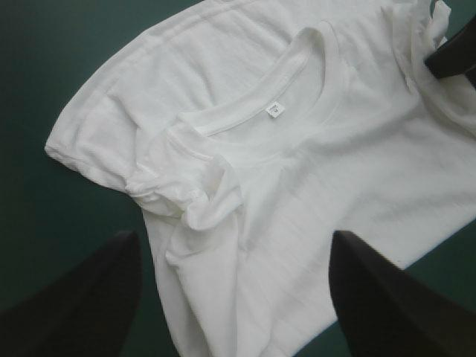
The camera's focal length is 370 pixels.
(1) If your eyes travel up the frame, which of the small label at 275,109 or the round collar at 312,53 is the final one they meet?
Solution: the round collar
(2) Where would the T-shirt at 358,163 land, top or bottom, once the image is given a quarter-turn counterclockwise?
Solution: top
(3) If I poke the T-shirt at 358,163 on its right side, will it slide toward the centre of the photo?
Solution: yes
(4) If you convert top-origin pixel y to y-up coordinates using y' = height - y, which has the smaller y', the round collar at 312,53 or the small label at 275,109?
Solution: the small label
